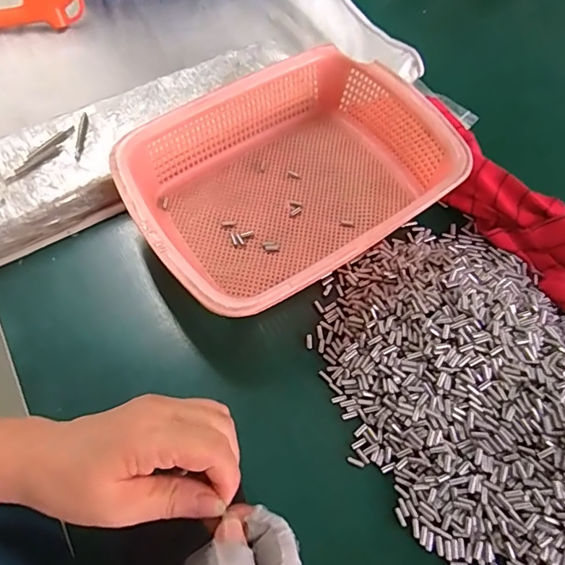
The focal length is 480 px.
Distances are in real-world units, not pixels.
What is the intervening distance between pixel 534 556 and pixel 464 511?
2.12 inches

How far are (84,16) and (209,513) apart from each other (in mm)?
624

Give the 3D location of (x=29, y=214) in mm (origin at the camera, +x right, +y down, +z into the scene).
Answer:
(-232, -63, 442)

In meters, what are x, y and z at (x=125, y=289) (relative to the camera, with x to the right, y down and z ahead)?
(-0.146, 0.006, 0.444)

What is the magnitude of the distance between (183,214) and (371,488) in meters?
0.305

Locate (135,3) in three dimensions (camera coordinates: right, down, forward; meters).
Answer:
(-0.195, -0.371, 0.637)

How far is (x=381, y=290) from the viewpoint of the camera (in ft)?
1.460

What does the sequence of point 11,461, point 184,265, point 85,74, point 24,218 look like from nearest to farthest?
point 11,461 → point 184,265 → point 24,218 → point 85,74

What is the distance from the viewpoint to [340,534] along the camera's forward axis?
1.207ft

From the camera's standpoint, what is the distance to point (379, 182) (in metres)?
0.510

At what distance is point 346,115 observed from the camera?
0.550 metres

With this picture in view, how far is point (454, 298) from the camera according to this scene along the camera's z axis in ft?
1.402

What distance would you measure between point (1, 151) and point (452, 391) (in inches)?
18.56

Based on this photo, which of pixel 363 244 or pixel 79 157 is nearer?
pixel 363 244

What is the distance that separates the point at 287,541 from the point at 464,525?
0.529ft

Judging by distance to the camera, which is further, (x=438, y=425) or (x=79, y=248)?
(x=79, y=248)

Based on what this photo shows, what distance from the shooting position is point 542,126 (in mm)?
720

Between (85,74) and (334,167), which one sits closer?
(334,167)

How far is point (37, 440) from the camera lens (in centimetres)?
28.4

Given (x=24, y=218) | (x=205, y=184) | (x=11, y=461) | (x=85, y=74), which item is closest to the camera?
(x=11, y=461)

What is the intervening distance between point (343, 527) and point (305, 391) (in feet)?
0.353

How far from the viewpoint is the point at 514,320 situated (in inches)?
16.54

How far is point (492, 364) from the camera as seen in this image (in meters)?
0.401
